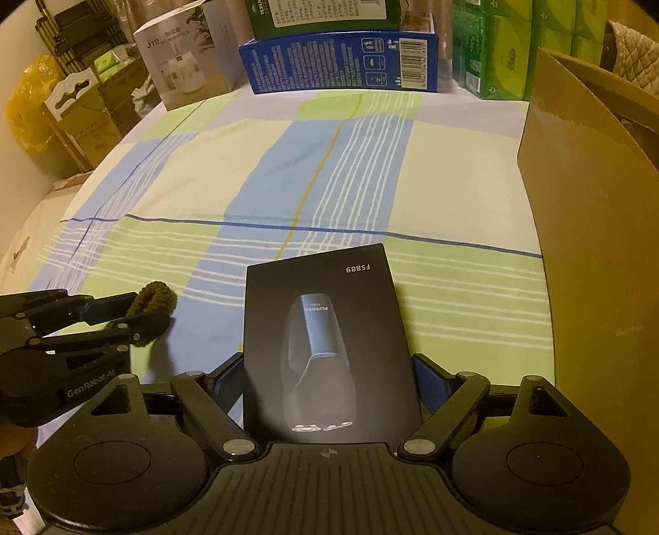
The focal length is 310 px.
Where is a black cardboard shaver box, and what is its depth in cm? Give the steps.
Location: (328, 363)
Edges: (245, 367), (406, 342)
Span in the image = sqrt((406 - 245)**2 + (367 - 342)**2) = 163 px
True span ~ 6.7 cm
Depth = focal length * true span / span in the image = 310 * 6.7 / 163 = 12.7 cm
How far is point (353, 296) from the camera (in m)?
0.136
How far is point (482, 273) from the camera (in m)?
0.198
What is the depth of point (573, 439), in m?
0.048
